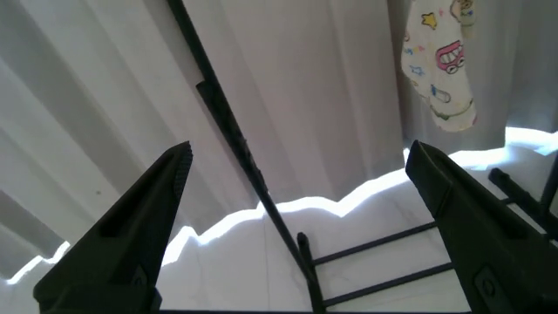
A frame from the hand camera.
Q1. Which is closer to where the photo was taken from, the point at 316,43 or the point at 248,190?
A1. The point at 316,43

Q2. Which is closer to where the photo was taken from, the point at 302,208 or the point at 112,127?
A2. The point at 112,127

Q3. Which is closer to where the photo was taken from, the point at 20,254 or the point at 241,269?
A3. The point at 241,269

Q4. need distance the point at 20,254 to the point at 248,190
A4. 112.5 cm

Q5. Let me check the distance from the point at 112,127 to the point at 355,109.
A5. 76.2 cm

